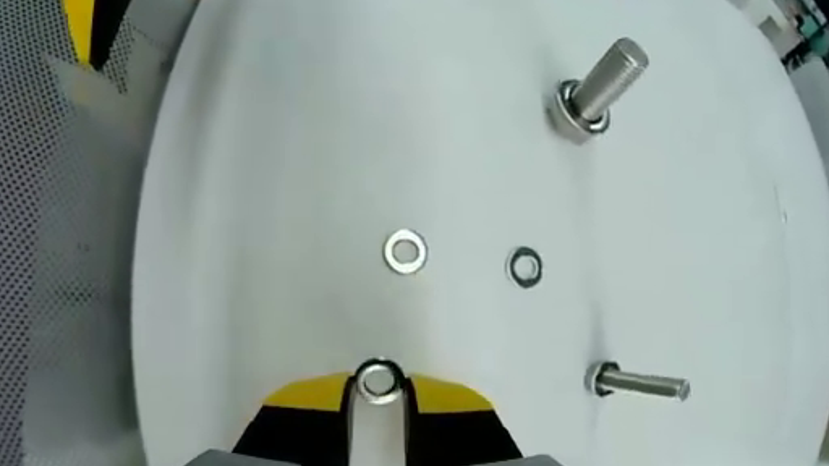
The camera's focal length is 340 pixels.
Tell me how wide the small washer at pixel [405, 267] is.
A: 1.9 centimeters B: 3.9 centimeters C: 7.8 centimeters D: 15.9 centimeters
A
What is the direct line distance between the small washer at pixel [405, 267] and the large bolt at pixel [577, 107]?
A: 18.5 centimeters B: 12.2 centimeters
B
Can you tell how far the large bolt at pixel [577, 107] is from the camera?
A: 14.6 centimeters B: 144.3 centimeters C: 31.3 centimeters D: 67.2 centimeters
A
